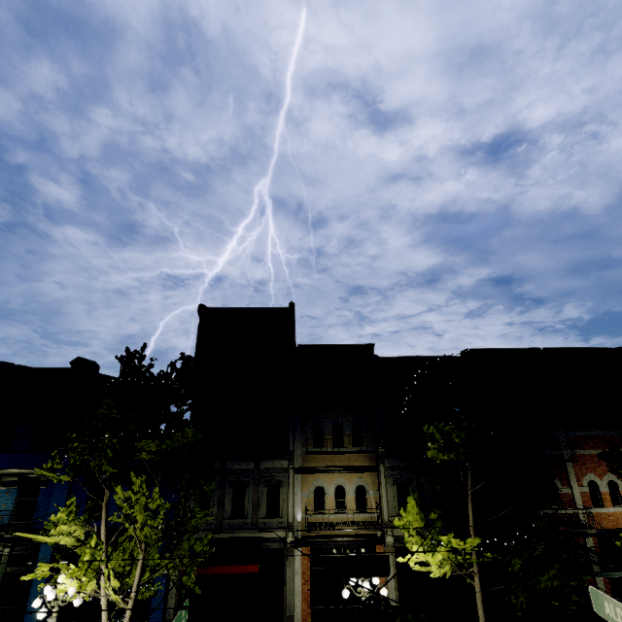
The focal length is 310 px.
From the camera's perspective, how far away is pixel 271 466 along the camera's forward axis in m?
15.0

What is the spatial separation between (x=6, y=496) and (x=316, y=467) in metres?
14.2

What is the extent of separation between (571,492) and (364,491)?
991cm

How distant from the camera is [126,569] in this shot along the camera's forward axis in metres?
11.4

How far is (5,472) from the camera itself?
14.4 m

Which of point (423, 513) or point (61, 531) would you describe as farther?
point (423, 513)

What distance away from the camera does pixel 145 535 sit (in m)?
10.4

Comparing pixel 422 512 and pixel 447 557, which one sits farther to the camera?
pixel 422 512

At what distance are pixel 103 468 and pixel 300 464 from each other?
818cm

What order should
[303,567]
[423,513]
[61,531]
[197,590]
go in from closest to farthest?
[61,531]
[197,590]
[423,513]
[303,567]

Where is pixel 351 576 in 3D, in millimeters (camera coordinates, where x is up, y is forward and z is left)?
(-6951, 8133, -1055)

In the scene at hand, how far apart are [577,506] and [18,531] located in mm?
24752

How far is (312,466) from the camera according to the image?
14953mm

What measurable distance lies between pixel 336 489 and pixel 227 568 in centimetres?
551

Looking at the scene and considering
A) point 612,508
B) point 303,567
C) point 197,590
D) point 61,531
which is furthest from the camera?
point 612,508

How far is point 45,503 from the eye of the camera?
46.4 ft

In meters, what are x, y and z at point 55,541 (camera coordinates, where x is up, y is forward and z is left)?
(-7.84, 10.56, 8.66)

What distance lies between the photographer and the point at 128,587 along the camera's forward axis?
1098cm

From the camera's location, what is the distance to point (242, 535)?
1377 cm

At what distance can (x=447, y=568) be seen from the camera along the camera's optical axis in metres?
10.1

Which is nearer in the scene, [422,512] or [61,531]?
[61,531]

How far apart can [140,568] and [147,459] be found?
3.54m

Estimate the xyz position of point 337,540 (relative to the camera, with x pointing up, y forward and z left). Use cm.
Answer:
(-1013, 1371, -118)
